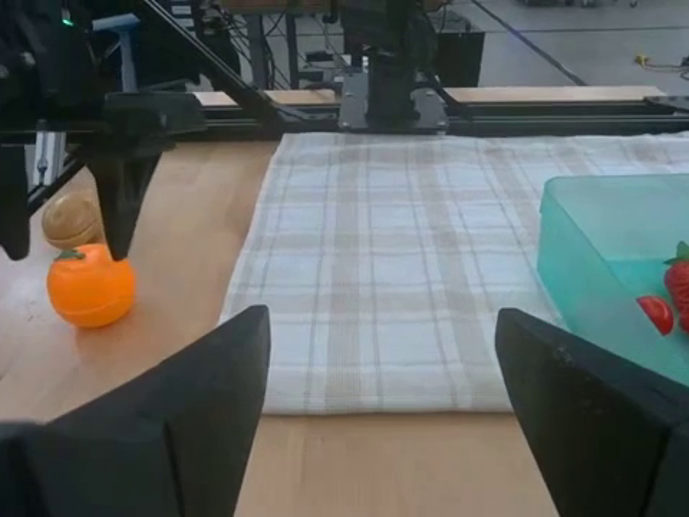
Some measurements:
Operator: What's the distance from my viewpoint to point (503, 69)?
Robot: It's roughly 336.7cm from the lens.
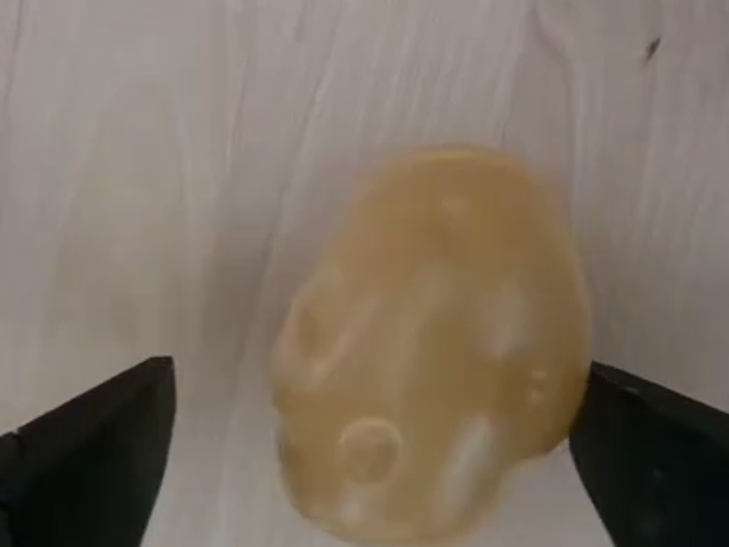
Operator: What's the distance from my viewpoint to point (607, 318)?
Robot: It's roughly 10.5cm from the lens.
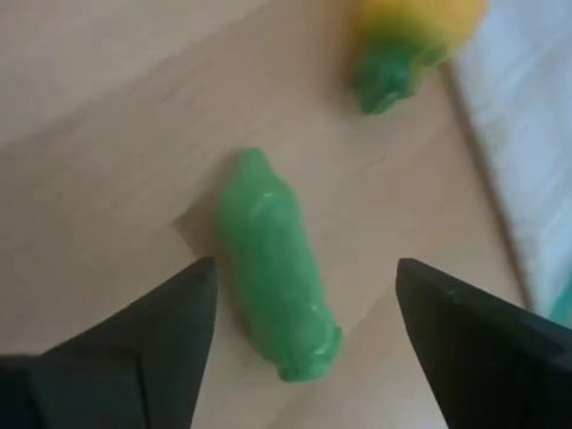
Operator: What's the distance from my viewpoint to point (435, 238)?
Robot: It's roughly 22.0cm from the lens.
